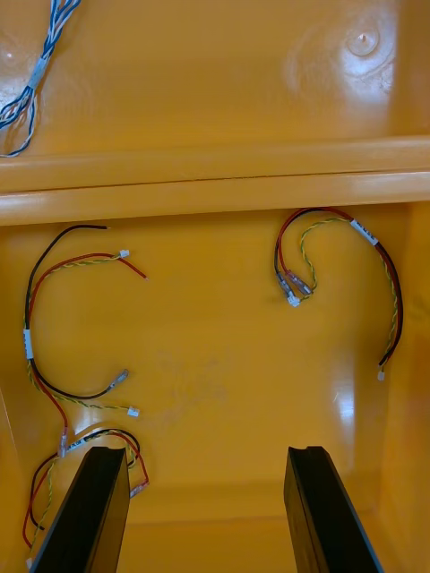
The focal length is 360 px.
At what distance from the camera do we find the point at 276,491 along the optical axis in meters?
0.300

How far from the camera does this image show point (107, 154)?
163 millimetres

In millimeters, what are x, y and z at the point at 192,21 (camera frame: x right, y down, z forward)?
(-9, -152, 200)

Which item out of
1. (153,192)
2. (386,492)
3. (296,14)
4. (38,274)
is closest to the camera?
(153,192)

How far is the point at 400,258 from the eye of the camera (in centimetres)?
24.4

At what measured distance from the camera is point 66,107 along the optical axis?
0.696 feet

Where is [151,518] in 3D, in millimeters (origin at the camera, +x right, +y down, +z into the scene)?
(-48, 203, 305)

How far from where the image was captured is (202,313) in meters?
0.252

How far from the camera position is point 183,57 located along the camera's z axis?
206mm

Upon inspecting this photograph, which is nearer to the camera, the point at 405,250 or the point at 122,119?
the point at 122,119

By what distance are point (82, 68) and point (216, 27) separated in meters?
0.081

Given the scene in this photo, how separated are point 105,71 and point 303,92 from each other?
0.390ft

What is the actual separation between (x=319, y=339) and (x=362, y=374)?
47 millimetres

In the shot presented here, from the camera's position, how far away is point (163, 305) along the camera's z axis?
249 mm

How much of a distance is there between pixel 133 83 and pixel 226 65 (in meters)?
0.056

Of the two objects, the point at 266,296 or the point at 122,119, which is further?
the point at 266,296

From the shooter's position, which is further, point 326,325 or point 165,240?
point 326,325

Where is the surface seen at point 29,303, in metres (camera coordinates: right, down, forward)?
(-0.124, 0.012, 0.245)

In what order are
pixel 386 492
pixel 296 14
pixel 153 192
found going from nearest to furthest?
pixel 153 192 < pixel 296 14 < pixel 386 492

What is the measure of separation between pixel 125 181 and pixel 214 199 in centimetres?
4.2

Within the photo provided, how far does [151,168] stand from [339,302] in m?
0.163

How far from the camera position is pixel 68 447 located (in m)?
0.280

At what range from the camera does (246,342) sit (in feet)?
0.850
